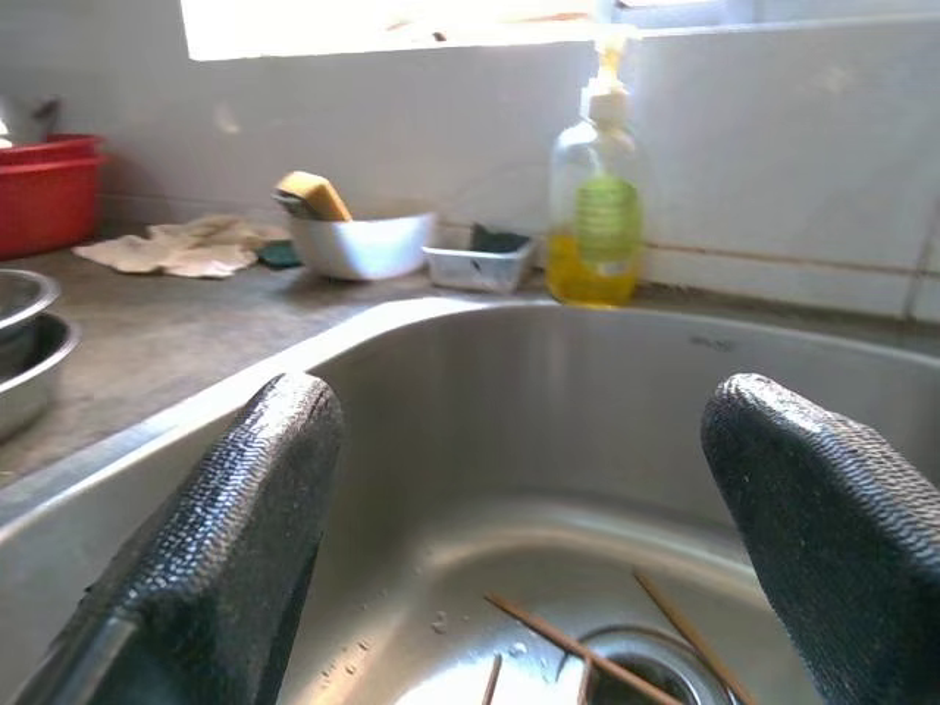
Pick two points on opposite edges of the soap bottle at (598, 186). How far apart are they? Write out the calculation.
True span ≈ 18.3 cm
Edges: (592, 304), (606, 34)
Span in the image = √((606 - 592)² + (304 - 34)²) = 270 px
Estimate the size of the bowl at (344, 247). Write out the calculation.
True span ≈ 11.0 cm
Edges: (296, 250), (423, 244)
Span in the image = √((423 - 296)² + (250 - 244)²) = 127 px
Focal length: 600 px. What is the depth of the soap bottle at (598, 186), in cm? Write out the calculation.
Distance from the camera = focal length · true span / span in the image = 600 · 18.3 / 270 = 40.7 cm
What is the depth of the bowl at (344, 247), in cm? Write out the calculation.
Distance from the camera = focal length · true span / span in the image = 600 · 11.0 / 127 = 52.0 cm
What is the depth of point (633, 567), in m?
0.47
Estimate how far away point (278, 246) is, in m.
0.60
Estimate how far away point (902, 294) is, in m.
0.41
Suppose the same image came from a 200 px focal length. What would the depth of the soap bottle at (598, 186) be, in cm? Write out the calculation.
Distance from the camera = focal length · true span / span in the image = 200 · 18.3 / 270 = 13.6 cm
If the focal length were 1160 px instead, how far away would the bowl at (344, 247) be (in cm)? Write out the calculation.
Distance from the camera = focal length · true span / span in the image = 1160 · 11.0 / 127 = 100.5 cm
